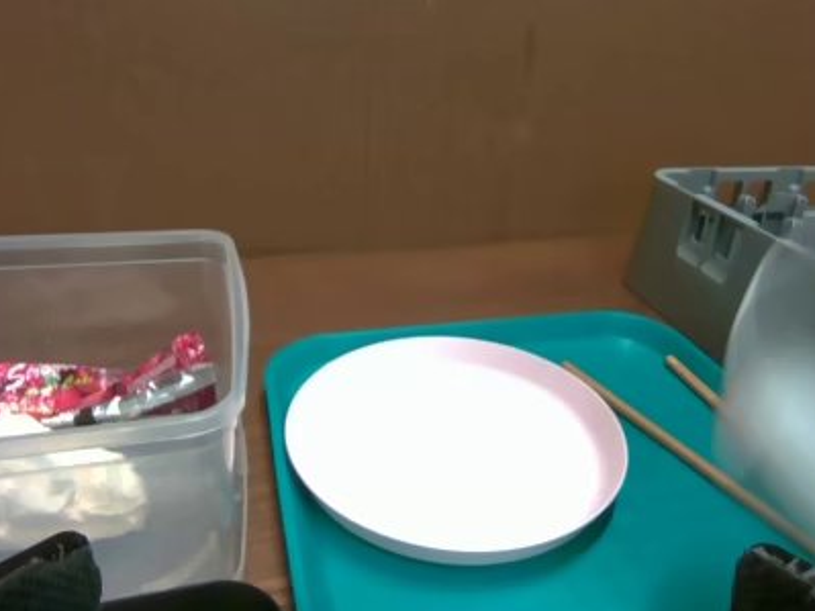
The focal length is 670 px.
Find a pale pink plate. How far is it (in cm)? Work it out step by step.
Pixel: (454, 444)
Opposite edges: (289, 450), (626, 450)
Size in pixels = 626 - 289 = 337 px
True size ~ 18.0 cm
Depth = focal length * true size / size in pixels = 670 * 18.0 / 337 = 35.8 cm
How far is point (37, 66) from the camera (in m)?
0.483
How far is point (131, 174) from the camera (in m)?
0.539
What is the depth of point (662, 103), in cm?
65.2
